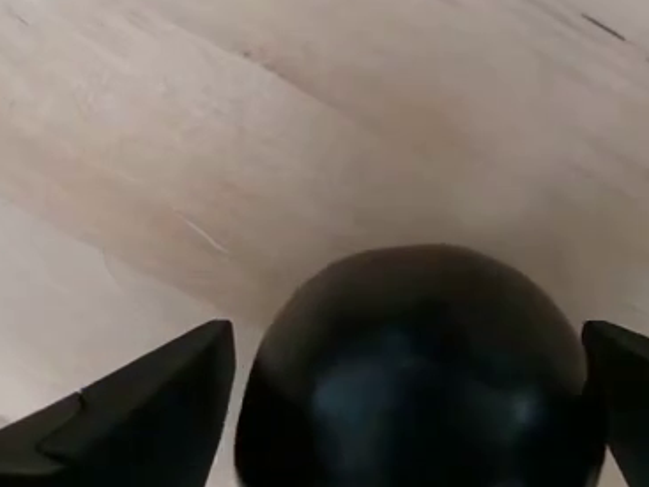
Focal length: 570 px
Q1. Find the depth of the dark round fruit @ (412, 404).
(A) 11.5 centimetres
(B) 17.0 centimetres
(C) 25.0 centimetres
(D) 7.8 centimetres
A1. (D)

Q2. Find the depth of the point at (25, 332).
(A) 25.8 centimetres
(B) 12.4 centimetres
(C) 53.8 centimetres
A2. (B)

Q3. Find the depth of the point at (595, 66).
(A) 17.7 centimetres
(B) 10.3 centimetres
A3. (B)

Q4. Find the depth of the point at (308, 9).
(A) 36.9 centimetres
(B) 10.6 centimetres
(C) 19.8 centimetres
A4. (B)

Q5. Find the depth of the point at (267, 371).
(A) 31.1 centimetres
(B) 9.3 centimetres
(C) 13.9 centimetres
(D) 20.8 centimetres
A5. (B)

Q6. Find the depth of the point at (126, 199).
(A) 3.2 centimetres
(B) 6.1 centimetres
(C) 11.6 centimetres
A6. (C)

